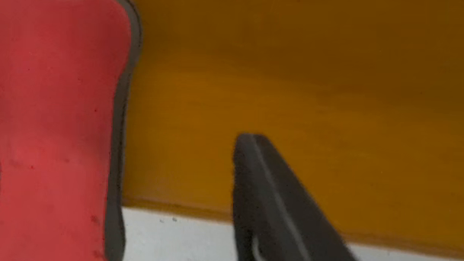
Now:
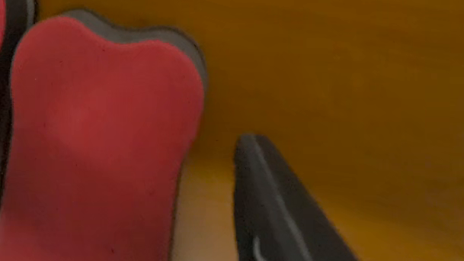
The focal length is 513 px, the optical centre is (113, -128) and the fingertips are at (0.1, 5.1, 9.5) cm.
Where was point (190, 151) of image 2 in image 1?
[127, 79]
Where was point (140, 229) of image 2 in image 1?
[88, 140]
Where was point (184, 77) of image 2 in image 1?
[119, 22]
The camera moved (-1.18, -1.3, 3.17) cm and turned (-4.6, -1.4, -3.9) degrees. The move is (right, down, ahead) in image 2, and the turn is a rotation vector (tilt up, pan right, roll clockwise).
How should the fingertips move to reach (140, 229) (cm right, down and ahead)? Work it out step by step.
Match in image 1: (88, 140)
Lens distortion: small
Without the rotation = (88, 140) rotated by (4.6, 1.4, 3.9) degrees = (85, 88)
Disparity in y = 88 - 229 = -141 px
Pixels from centre = 88 - (-128) = 216 px
Depth = (focal length * move down - pixels from centre * move ahead) / disparity = (513 * (-1.3) - 216 * 3.17) / (-141) = (-666.9 - 684.72) / (-141) = -1351.62 / (-141) = 9.6 cm
Right of the camera ~ 0.5 cm
Down from the camera ~ 6.2 cm
Offset = (right, down, depth) - fingertips = (0.5, 6.2, 9.6) - (0.1, 5.1, 9.5) = (0.4, 1.1, 0.1) cm
If I closed now, would that point be between the fingertips? maybe
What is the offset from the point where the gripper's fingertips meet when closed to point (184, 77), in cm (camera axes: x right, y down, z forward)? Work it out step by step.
Match in image 1: (119, 22)
Lens distortion: small
Without the rotation = (119, 22) rotated by (4.6, 1.4, 3.9) degrees = (123, -21)
Disparity in y = -21 - 77 = -98 px
Pixels from centre = -21 - (-128) = 107 px
Depth = (focal length * move down - pixels from centre * move ahead) / disparity = (513 * (-1.3) - 107 * 3.17) / (-98) = (-666.9 - 339.19) / (-98) = -1006.09 / (-98) = 10.3 cm
Right of the camera ~ 1.4 cm
Down from the camera ~ 3.8 cm
Offset = (right, down, depth) - fingertips = (1.4, 3.8, 10.3) - (0.1, 5.1, 9.5) = (1.3, -1.3, 0.8) cm
If I closed now, would that point be between the fingertips? maybe
